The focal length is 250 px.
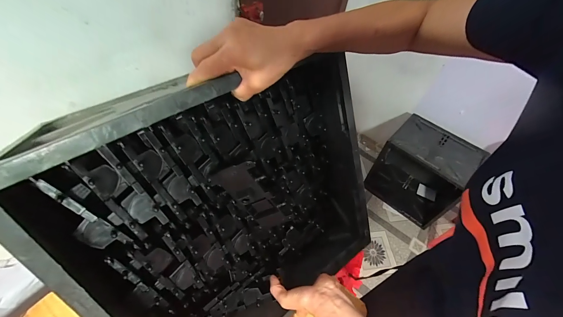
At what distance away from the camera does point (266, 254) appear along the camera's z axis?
48.0 cm

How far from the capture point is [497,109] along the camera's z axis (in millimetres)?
1310

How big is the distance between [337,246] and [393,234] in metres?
1.005

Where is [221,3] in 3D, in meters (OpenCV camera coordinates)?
(-0.186, -0.477, 0.755)

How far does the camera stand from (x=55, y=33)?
1.460 feet

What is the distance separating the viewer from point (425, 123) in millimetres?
1404

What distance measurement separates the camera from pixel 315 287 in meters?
0.381

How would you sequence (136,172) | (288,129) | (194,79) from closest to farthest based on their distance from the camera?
(194,79) → (136,172) → (288,129)

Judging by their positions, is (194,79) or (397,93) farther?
(397,93)

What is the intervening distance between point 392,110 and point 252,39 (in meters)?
1.523

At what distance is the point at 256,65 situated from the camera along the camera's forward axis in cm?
25.7

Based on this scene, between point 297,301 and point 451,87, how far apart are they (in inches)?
55.28

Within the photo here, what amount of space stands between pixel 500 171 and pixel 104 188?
0.411 m

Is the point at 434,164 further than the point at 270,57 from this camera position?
Yes

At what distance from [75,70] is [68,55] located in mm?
27

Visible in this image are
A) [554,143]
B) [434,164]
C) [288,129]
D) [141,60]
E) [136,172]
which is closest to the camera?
[554,143]

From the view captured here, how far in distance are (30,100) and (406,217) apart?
5.318ft

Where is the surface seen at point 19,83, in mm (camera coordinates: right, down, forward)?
(-473, -136, 442)

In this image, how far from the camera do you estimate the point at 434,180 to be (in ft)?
5.146

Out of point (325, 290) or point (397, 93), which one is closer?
point (325, 290)

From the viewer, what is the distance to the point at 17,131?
0.455m

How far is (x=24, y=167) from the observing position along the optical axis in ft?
0.655

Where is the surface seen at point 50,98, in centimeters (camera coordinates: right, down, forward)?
(-44.6, -11.5, 47.5)
